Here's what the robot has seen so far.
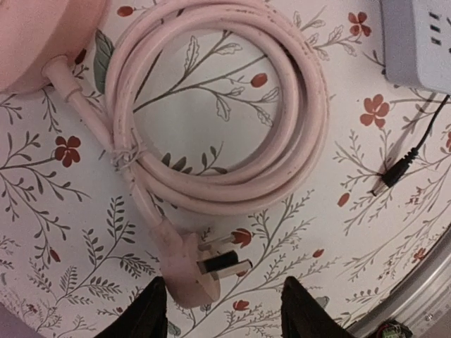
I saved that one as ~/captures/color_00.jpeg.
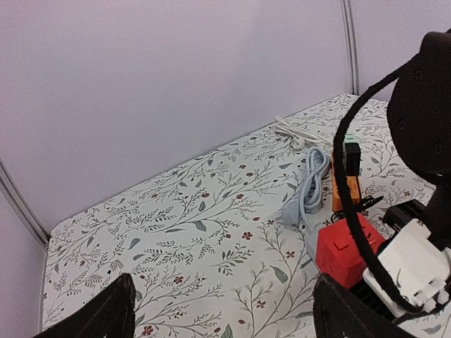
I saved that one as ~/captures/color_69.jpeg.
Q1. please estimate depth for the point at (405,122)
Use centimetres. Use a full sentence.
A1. Looking through the camera, the point at (405,122) is about 9.4 centimeters away.

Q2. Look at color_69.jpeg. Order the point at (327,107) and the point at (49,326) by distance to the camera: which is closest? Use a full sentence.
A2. From the camera's viewpoint, the closer of the point at (327,107) and the point at (49,326) is the point at (49,326).

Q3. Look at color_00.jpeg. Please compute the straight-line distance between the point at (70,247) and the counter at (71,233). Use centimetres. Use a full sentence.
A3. Going straight from the point at (70,247) to the counter at (71,233) covers 1.2 centimeters.

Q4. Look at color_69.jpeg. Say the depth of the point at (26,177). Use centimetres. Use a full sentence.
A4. Relative to the camera, the point at (26,177) sits at a depth of 44.4 centimeters.

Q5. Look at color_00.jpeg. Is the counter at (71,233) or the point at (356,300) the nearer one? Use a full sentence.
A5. The nearer to the camera, of the counter at (71,233) and the point at (356,300), is the counter at (71,233).

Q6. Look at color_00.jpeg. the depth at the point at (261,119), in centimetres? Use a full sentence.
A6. The point at (261,119) appears at a camera distance of 10.7 centimeters.

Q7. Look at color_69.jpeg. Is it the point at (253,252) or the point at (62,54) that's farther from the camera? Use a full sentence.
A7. As for the point at (253,252) and the point at (62,54), the farther away is the point at (62,54).

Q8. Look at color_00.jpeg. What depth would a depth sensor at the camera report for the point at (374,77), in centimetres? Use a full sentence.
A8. Measured from the camera, the point at (374,77) is 10.1 centimeters away.

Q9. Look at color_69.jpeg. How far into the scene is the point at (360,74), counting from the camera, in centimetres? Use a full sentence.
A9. The point at (360,74) appears at a camera distance of 82.3 centimeters.

